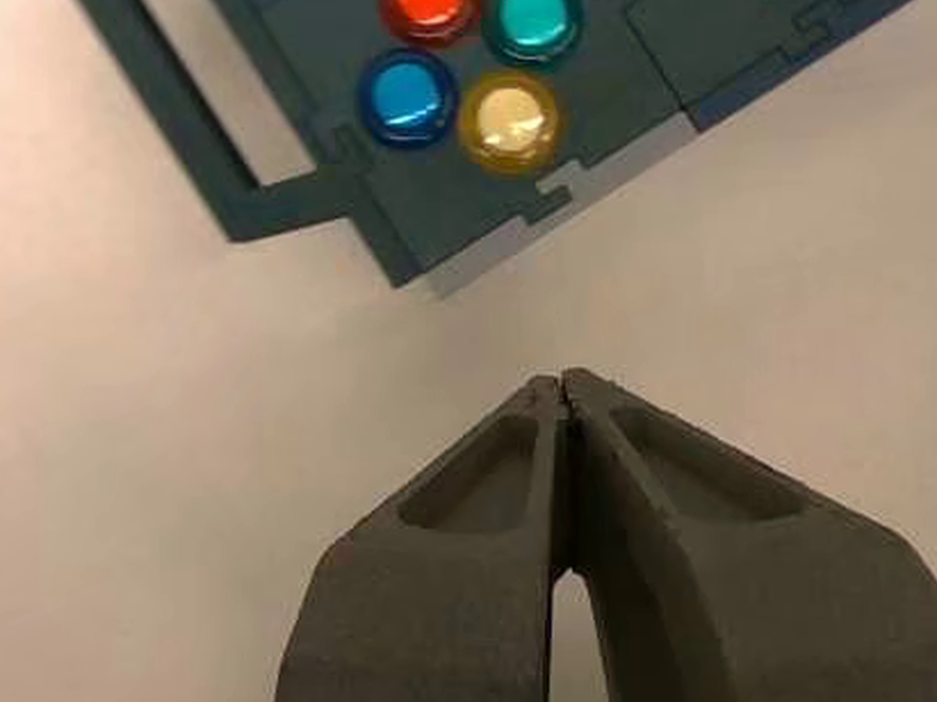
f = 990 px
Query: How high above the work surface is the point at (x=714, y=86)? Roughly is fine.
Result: 86 millimetres
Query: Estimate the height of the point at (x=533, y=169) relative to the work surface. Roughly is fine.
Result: 87 millimetres
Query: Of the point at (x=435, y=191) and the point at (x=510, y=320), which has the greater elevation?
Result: the point at (x=435, y=191)
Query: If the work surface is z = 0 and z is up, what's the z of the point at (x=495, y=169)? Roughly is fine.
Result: 88 millimetres
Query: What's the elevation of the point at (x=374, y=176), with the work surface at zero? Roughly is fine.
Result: 86 millimetres
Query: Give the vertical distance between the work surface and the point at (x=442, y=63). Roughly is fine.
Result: 88 millimetres
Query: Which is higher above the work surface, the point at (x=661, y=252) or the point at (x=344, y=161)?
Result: the point at (x=344, y=161)
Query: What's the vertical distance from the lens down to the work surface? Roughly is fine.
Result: 400 millimetres
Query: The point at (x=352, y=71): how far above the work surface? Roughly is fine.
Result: 86 millimetres
